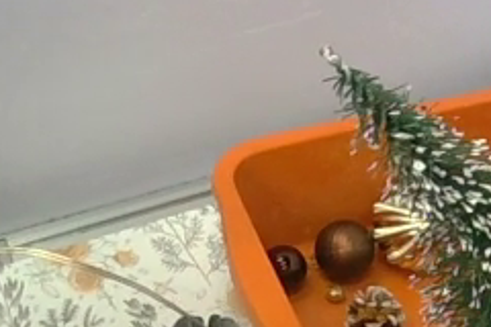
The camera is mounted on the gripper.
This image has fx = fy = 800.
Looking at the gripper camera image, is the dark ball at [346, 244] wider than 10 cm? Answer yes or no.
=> No
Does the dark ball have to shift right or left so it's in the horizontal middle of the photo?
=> Left
